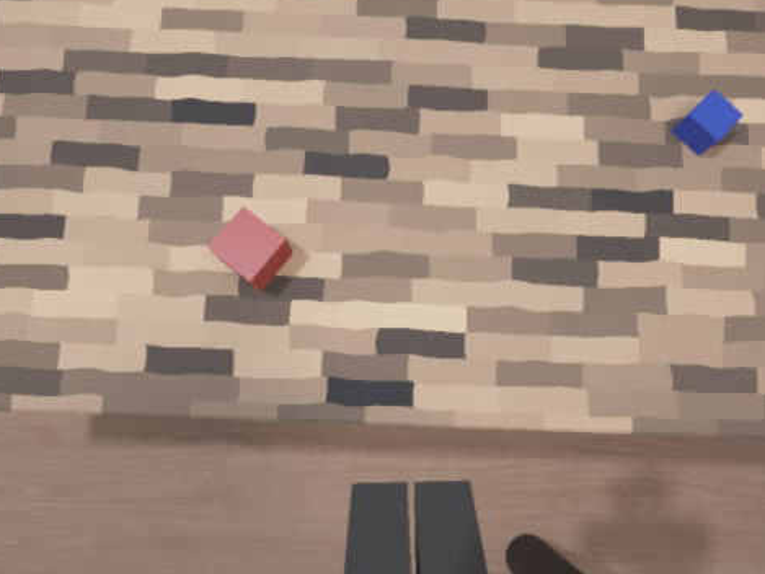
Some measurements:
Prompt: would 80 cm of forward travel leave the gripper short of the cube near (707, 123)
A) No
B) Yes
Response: A

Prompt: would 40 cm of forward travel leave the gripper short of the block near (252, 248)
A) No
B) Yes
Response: A

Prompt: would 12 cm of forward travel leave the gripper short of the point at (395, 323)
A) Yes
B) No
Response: A

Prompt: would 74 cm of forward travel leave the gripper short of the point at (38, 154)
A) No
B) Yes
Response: A

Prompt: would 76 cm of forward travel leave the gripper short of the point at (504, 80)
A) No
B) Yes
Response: A

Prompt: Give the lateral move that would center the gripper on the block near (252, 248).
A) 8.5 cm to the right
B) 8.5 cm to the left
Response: B

